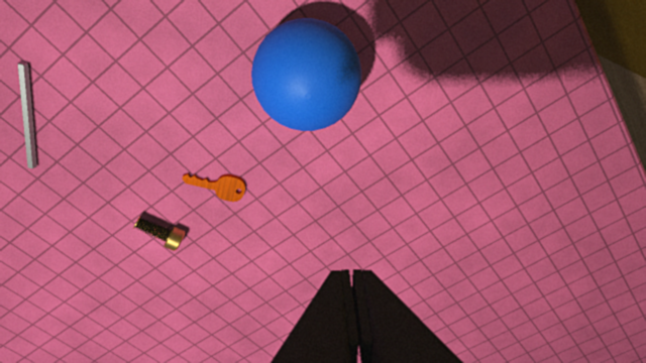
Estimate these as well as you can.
Input: The key located at (x=220, y=186) closer than 20 in to the lens?
Output: Yes
Input: How far away from the viewer does the bolt located at (x=162, y=233) sit?
Output: 12.0 in
Input: How far from the camera would you say point (x=386, y=122) is?
Output: 11.0 in
Input: what depth is point (x=399, y=271) at
Output: 13.6 in
